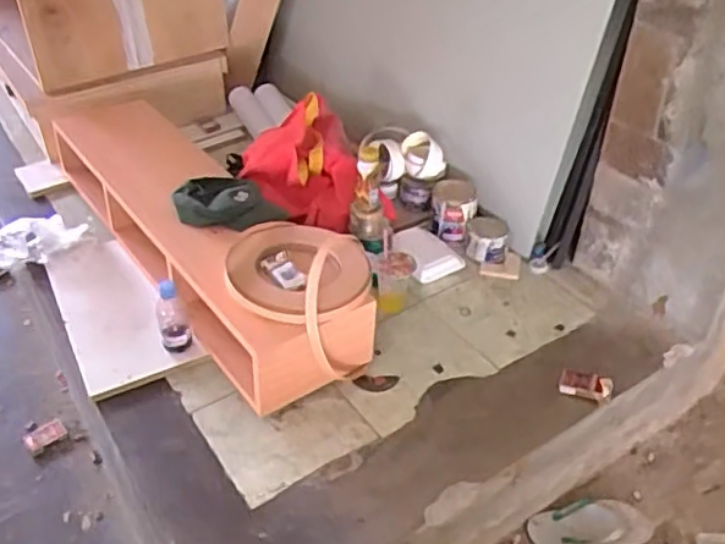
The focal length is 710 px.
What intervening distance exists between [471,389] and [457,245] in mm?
440

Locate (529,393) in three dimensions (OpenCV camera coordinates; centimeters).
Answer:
(32.7, 23.6, 141.0)

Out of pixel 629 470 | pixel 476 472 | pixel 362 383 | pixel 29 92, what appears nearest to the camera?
pixel 476 472

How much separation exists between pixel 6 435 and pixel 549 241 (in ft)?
4.326

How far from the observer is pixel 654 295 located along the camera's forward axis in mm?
1562

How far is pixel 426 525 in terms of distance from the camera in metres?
1.201

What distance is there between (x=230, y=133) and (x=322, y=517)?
4.631ft

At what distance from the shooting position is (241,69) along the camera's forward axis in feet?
7.584

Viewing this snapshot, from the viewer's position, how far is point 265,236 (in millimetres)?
1455

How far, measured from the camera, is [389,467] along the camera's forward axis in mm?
1267

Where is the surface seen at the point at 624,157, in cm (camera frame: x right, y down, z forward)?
(55.6, -24.5, 152.1)

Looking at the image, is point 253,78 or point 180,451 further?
point 253,78

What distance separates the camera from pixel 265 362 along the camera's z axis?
4.186ft

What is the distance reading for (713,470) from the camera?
1.610 m

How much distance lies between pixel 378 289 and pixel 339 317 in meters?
0.232

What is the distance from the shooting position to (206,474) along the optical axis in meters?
1.244

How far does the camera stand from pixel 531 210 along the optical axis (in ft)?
7.561

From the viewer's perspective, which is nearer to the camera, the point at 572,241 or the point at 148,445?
the point at 148,445

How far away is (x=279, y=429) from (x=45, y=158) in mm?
1257

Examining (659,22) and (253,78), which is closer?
(659,22)

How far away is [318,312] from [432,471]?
1.124 feet

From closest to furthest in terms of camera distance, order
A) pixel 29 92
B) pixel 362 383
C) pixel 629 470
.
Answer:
pixel 362 383, pixel 629 470, pixel 29 92

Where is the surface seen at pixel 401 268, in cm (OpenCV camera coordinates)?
(8.2, -0.8, 151.0)
